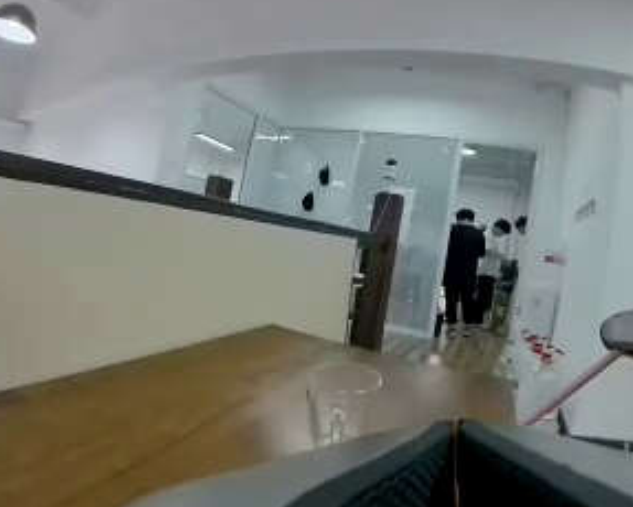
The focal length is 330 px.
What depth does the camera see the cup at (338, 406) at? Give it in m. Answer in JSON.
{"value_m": 0.3}
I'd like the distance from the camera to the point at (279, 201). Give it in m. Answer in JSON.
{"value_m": 4.5}
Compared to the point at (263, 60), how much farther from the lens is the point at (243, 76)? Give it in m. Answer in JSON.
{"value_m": 1.3}
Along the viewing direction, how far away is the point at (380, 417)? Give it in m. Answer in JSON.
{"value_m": 0.4}
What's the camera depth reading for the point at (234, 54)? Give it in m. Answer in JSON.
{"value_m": 2.4}
